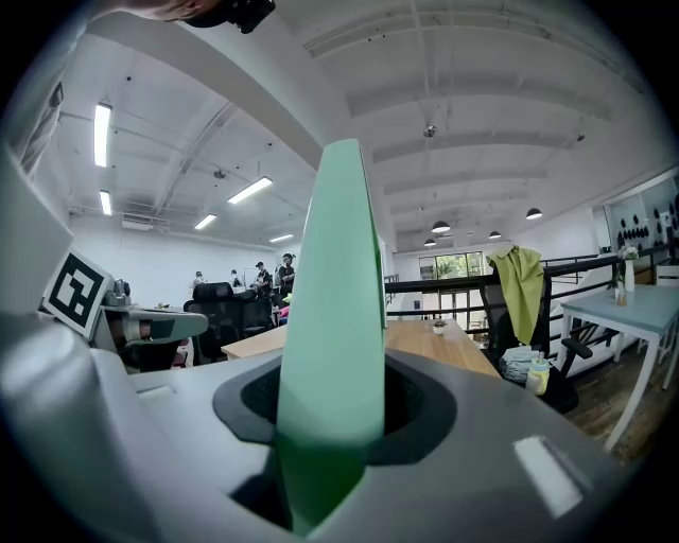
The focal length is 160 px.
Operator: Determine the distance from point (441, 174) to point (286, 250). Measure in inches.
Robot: 248.0 inches
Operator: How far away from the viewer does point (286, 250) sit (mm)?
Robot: 6840 millimeters
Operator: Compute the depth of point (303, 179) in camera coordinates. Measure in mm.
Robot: 3790 millimeters
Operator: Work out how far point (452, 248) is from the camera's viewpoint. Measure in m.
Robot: 5.998 meters
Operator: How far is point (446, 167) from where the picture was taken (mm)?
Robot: 3191 millimeters
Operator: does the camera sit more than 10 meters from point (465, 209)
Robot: No
